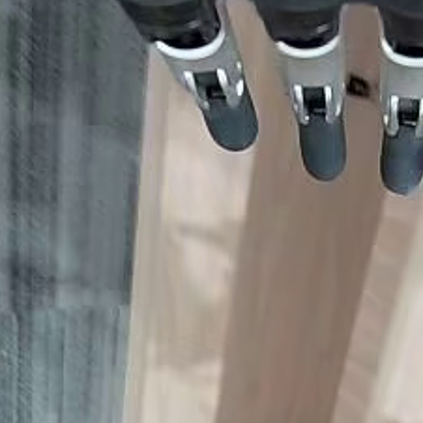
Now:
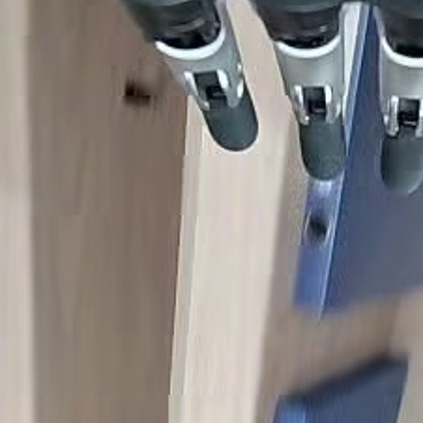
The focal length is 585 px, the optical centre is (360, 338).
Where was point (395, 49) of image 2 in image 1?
on the gripper
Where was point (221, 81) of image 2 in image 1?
on the gripper
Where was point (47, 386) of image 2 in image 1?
[235, 356]
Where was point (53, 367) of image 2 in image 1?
[242, 339]
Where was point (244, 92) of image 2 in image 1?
on the gripper
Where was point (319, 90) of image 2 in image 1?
on the gripper
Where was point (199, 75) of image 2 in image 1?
on the gripper
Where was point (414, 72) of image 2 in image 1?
on the gripper
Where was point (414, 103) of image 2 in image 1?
on the gripper
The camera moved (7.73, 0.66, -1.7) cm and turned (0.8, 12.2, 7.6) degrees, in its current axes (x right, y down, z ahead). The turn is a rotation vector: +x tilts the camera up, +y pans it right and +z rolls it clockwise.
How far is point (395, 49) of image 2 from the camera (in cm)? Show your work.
In image 1: it moves with the camera, so can't triangulate
Estimated depth ≈ 14.0 cm
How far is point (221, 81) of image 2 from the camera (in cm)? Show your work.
In image 1: it moves with the camera, so can't triangulate
Estimated depth ≈ 14.7 cm
